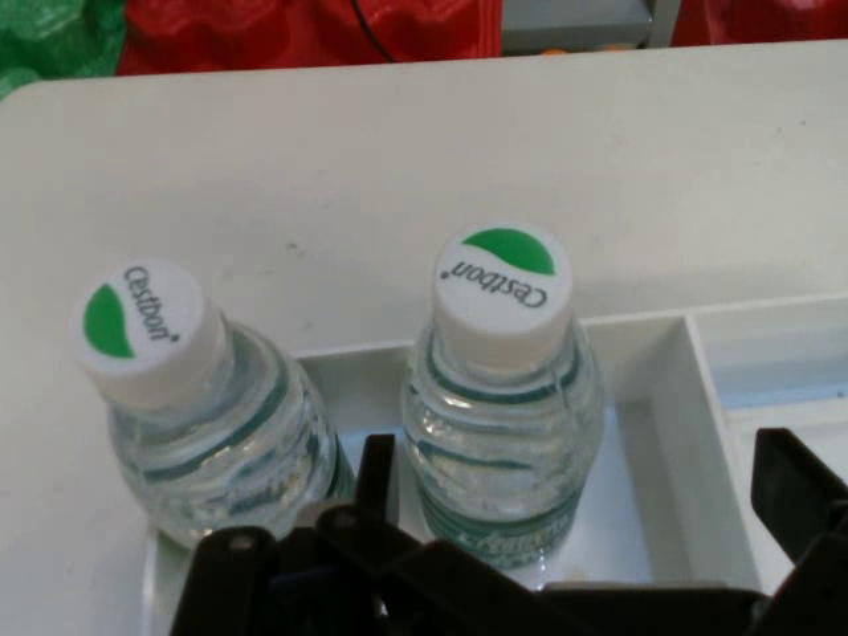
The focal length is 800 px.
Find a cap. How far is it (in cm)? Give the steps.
Location: (501, 281)
Edge pixels: (502, 224), (502, 374)
Size in the image = 374 - 224 = 150 px
Physical size ~ 3.4 cm
Distance from the camera = focal length * physical size / size in the image = 800 * 3.4 / 150 = 18.1 cm
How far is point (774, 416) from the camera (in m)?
0.352
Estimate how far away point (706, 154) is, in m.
0.431
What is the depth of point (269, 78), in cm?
48.6
